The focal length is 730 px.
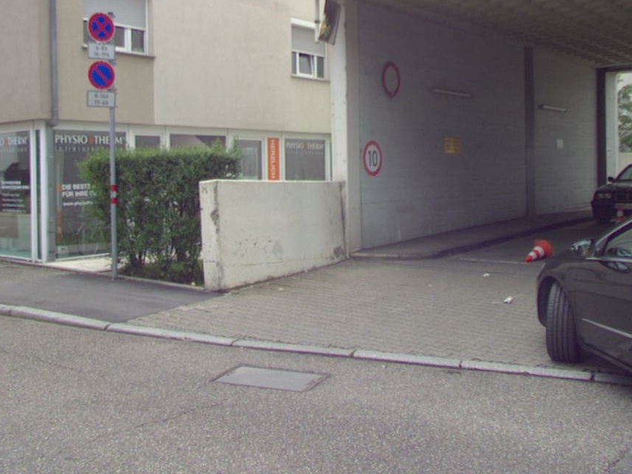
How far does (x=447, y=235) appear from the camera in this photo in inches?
525

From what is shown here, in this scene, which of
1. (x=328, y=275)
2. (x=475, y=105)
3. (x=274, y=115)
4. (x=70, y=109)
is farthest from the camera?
(x=274, y=115)

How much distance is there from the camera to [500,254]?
11.8m

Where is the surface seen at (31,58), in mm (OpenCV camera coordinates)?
(-5013, -3044, 12317)

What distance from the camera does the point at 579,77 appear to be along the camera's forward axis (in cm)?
1925

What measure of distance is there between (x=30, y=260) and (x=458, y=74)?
8.76 m

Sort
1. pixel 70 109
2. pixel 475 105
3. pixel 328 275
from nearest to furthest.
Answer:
pixel 328 275 → pixel 70 109 → pixel 475 105

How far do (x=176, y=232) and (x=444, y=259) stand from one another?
424cm

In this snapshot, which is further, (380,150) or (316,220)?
(380,150)

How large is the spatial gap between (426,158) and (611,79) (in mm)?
10747

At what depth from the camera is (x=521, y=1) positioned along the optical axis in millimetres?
12023

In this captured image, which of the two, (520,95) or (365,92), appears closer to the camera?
(365,92)

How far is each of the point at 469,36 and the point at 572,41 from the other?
128 inches

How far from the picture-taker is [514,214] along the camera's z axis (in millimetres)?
16146

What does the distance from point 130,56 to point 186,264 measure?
5.74 metres

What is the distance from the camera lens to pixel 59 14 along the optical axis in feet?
40.8

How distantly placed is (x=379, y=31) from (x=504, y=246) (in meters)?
4.16

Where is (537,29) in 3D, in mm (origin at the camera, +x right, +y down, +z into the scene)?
(4365, -3990, 14660)

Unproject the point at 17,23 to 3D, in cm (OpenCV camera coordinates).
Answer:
(-535, -371, 1250)

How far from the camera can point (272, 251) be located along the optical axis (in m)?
9.89

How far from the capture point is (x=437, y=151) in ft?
44.0

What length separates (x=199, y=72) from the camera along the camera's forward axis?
15.2 metres
